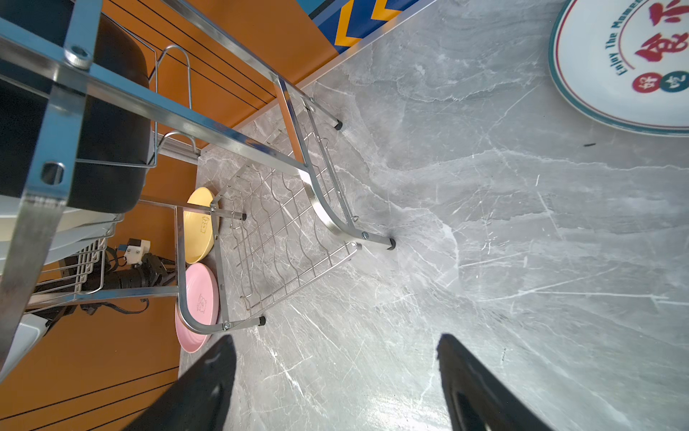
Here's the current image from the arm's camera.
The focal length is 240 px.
tool tip to the lettered white plate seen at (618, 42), in tool frame
Report lengths in cm.

28.5 centimeters to the right / 11.7 centimeters up / 22.1 centimeters forward.

